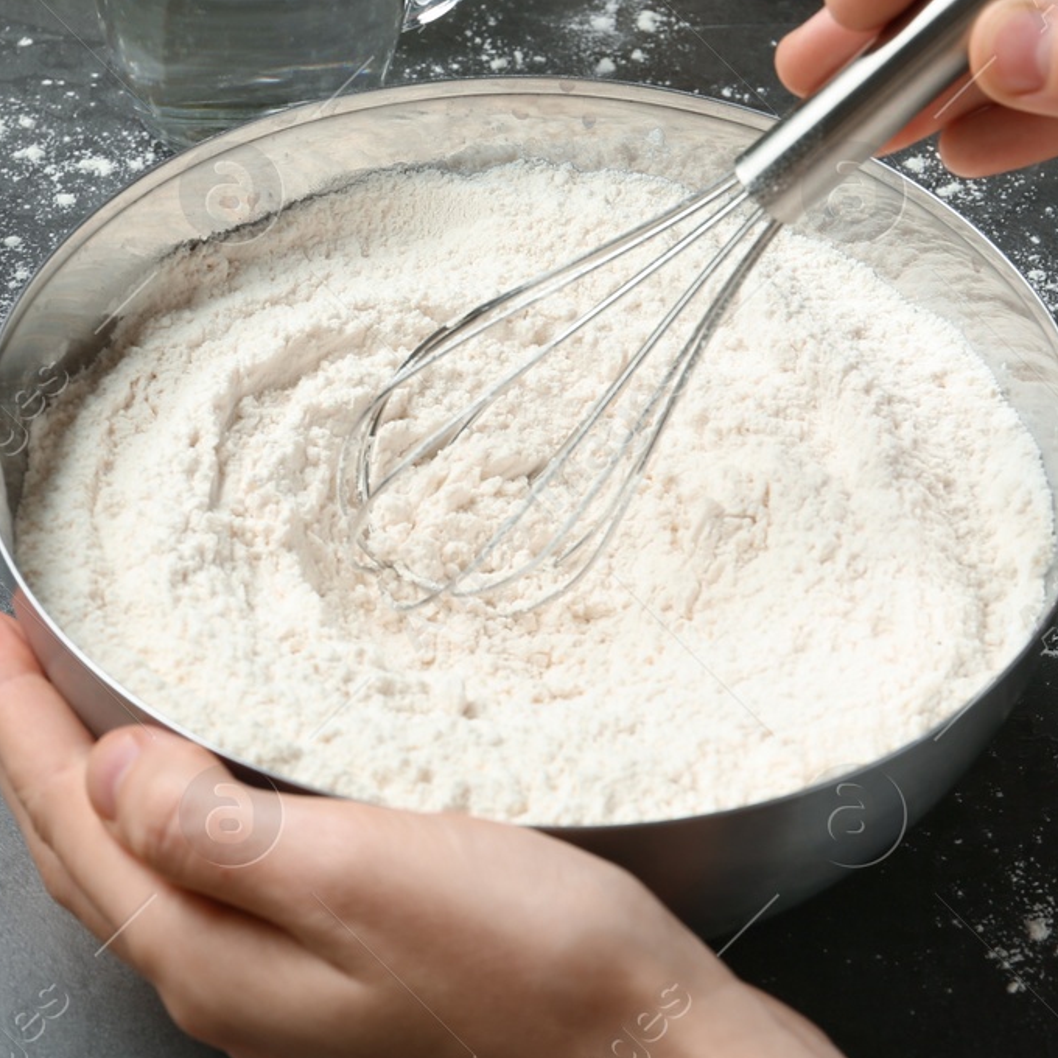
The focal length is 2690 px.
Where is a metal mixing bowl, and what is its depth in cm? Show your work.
Position in the image: (593, 139)
Edge pixels: (95, 218), (1052, 607)
Size in the image = sqrt((1052 - 95)^2 + (607 - 218)^2) = 1033 px
Physical size: about 22.8 cm
Depth = focal length * physical size / size in the image = 2690 * 22.8 / 1033 = 59.4 cm
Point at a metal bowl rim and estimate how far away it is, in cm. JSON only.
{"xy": [551, 86], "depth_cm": 61.7}
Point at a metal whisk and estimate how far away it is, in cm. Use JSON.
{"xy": [646, 260], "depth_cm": 61.7}
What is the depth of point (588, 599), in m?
0.560
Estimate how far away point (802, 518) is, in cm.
57.4
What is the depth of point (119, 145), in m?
0.709
